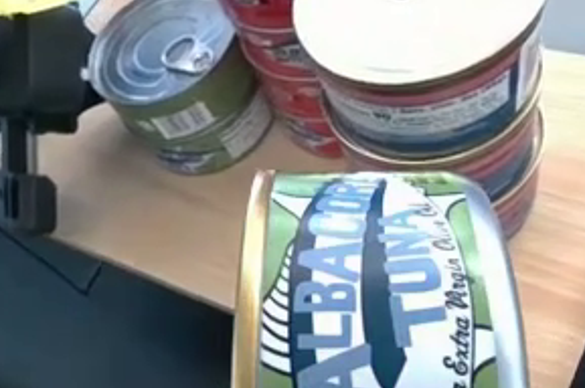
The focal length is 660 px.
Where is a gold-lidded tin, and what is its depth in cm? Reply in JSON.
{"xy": [428, 75], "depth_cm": 21.0}
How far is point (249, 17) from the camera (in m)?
0.278
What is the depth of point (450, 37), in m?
0.214
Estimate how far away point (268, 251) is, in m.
0.086
